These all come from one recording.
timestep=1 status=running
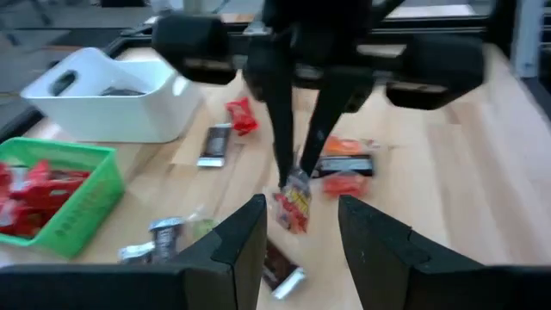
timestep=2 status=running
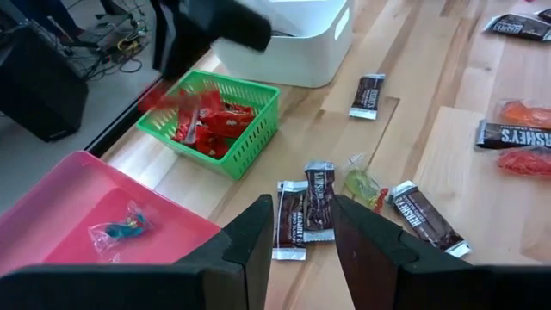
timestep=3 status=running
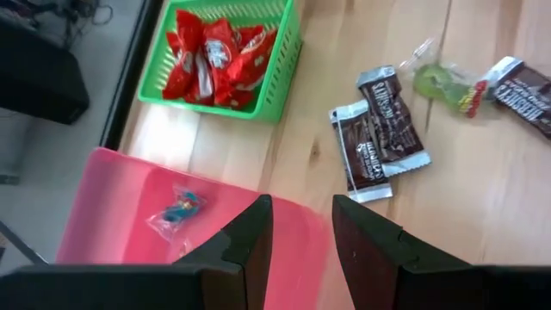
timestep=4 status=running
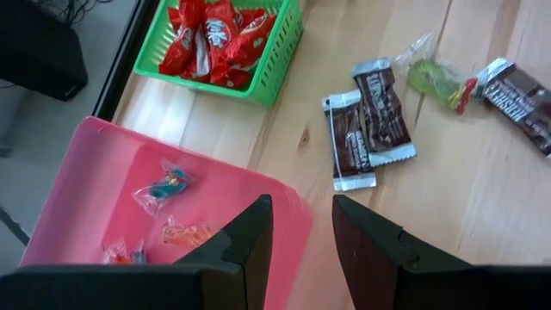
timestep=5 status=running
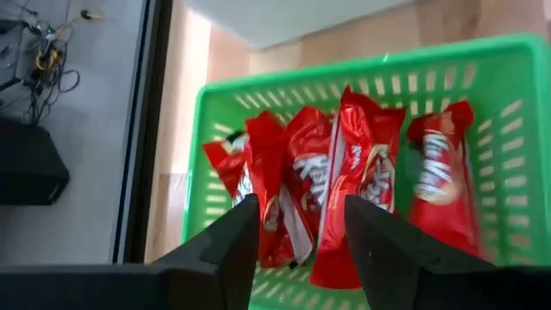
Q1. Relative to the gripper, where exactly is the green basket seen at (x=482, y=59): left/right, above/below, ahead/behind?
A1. 2.5 inches to the right; 2.1 inches up; 0.4 inches forward

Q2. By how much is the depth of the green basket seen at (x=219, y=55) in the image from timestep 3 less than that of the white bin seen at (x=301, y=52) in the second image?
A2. 2.9 inches

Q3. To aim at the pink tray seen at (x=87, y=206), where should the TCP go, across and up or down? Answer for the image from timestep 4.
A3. 8.8 inches to the left; 4.0 inches down

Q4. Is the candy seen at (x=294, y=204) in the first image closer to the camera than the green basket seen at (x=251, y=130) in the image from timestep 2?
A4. Yes

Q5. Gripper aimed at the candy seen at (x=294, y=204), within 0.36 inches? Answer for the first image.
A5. No

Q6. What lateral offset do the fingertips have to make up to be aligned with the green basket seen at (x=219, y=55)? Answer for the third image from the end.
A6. 2.6 inches to the left

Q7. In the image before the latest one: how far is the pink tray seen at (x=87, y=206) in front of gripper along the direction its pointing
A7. About 6.8 inches

